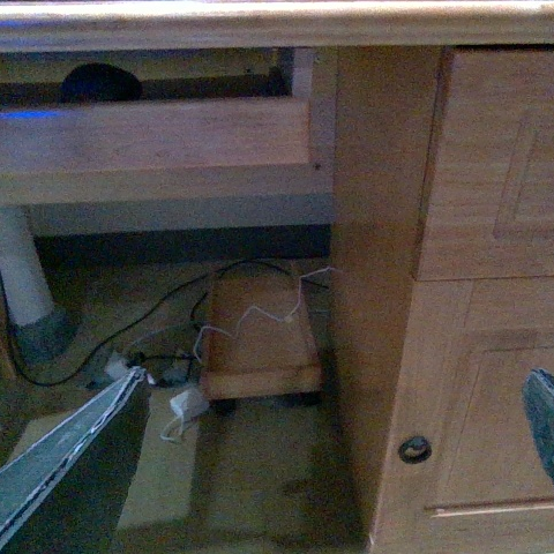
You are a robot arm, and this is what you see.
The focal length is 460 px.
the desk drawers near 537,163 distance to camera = 37 cm
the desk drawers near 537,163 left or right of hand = Right
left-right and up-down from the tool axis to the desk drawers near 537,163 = Right 19 cm / down 3 cm
